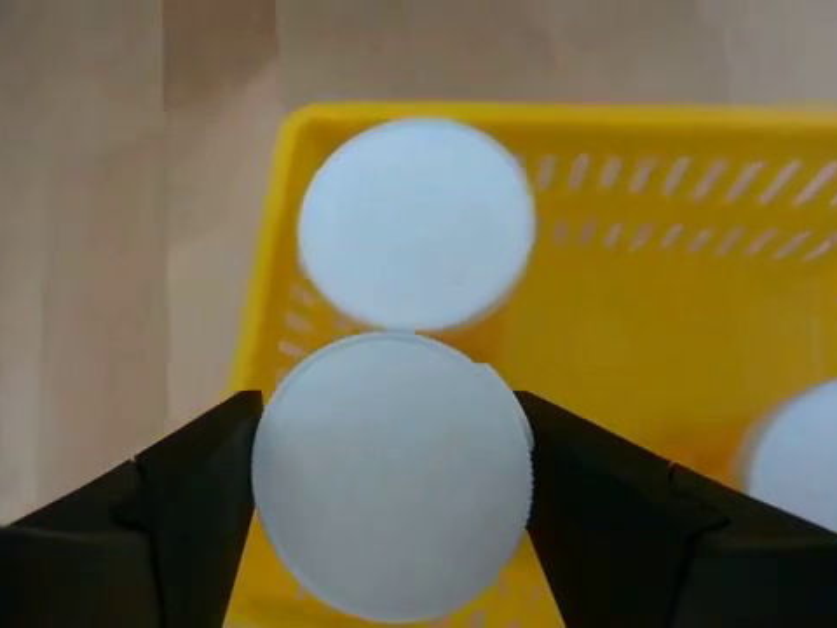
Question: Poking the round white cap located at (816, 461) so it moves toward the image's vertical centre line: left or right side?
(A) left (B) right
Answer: B

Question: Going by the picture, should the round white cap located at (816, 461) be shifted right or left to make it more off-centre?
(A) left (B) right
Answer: B

